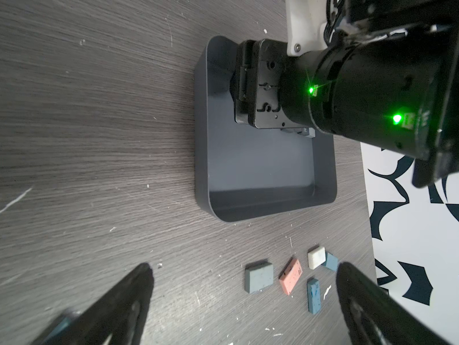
Is the box seen at <259, 167> leftwards compared to the claw? Yes or no? No.
I need the approach-axis distance from the fingertips to the box seen at <259, 167>. Report lengths in cm. 19.0 centimeters.
